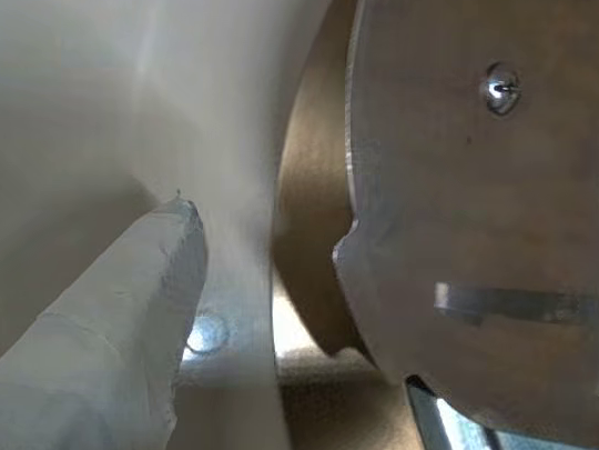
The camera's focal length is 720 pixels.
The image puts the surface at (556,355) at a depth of 6.7 inches.
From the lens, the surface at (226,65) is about 6.6 inches away.
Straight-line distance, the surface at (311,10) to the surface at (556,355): 4.0 inches.
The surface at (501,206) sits 6.6 inches from the camera.
